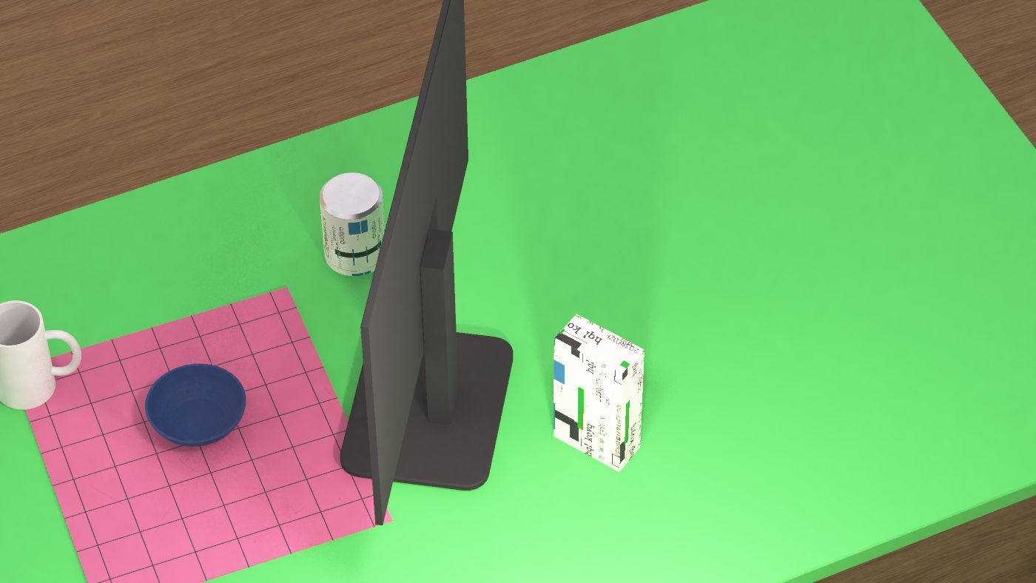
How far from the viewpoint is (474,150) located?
3595 millimetres

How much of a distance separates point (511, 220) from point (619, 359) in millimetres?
419

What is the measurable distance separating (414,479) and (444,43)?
0.502 m

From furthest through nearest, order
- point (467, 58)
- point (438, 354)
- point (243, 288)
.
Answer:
point (467, 58)
point (243, 288)
point (438, 354)

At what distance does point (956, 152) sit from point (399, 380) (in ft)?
2.916

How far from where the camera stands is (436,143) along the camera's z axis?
312.4cm

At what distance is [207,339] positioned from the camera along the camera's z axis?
3.400 metres

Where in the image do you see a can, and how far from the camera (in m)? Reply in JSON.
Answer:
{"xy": [352, 223], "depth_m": 3.385}

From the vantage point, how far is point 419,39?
4940mm

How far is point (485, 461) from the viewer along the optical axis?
3.269 meters

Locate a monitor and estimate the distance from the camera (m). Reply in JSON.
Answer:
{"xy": [426, 312], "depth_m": 3.156}

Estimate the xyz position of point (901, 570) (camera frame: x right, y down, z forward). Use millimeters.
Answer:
(557, 405, 4227)

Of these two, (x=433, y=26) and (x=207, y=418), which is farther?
(x=433, y=26)

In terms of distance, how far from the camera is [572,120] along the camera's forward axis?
3627mm

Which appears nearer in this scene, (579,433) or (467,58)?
(579,433)

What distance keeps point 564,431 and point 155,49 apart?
186.3 cm

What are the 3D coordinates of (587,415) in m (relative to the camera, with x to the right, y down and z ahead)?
(0.077, 0.138, 3.235)

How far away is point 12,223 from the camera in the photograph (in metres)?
4.677

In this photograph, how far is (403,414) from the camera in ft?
10.217
